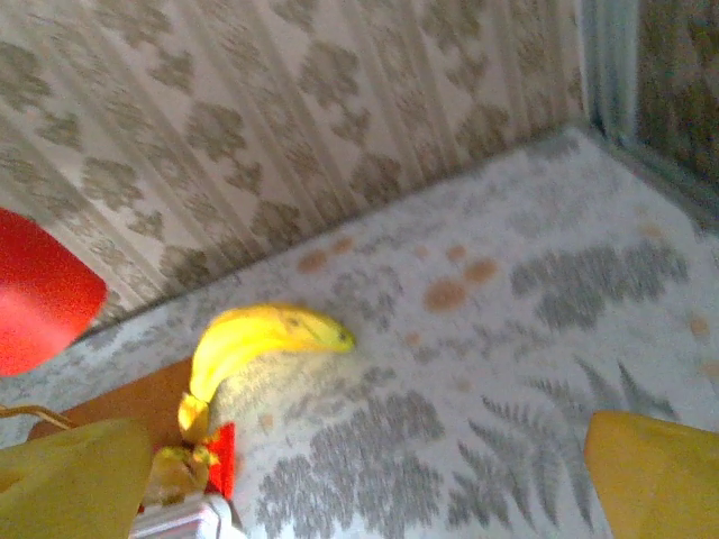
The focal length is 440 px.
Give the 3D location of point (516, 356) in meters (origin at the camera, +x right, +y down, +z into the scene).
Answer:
(0.118, 0.067, 0.336)

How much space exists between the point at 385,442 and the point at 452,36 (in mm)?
407

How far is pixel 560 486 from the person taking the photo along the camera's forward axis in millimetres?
265

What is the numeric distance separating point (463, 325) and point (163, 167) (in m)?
0.38

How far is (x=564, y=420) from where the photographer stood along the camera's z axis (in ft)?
0.95

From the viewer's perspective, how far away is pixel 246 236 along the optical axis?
1.890 ft

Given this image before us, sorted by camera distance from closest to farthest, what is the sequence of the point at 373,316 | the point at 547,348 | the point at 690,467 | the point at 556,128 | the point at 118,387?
the point at 690,467, the point at 547,348, the point at 373,316, the point at 118,387, the point at 556,128

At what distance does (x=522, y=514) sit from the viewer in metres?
0.26

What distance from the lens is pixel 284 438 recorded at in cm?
36.5

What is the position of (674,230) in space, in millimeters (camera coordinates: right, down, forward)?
(258, -32, 359)

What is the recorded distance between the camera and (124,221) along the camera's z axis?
0.54 m

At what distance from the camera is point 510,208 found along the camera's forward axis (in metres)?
0.45

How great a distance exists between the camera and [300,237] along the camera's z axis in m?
0.59

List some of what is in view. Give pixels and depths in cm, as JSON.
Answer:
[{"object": "banana", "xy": [264, 343], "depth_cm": 40.7}]

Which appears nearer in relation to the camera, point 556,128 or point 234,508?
point 234,508

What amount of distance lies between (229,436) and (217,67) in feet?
1.18

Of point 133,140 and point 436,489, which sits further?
point 133,140

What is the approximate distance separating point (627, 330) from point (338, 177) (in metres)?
0.35
